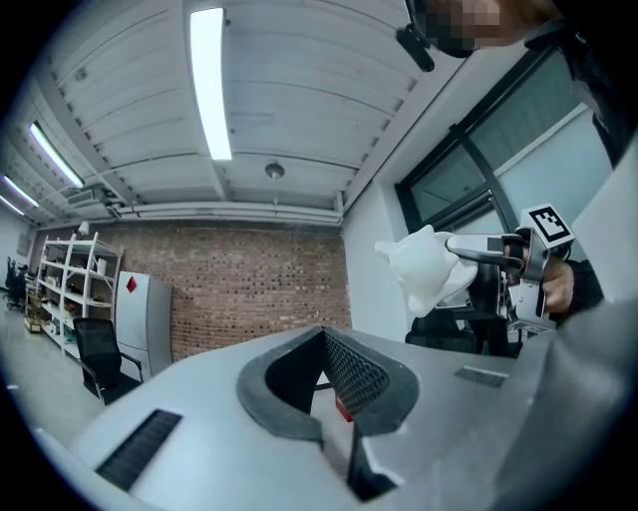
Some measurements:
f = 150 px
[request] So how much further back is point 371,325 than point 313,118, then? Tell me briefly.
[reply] Point 371,325 sits 0.51 meters further back.
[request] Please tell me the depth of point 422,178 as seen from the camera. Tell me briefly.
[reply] Roughly 1.41 meters.
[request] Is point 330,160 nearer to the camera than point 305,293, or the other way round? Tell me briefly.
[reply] point 330,160
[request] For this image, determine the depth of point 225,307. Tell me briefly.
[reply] Looks like 1.65 meters.
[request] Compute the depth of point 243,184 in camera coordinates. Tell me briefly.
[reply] Looks like 1.79 meters.
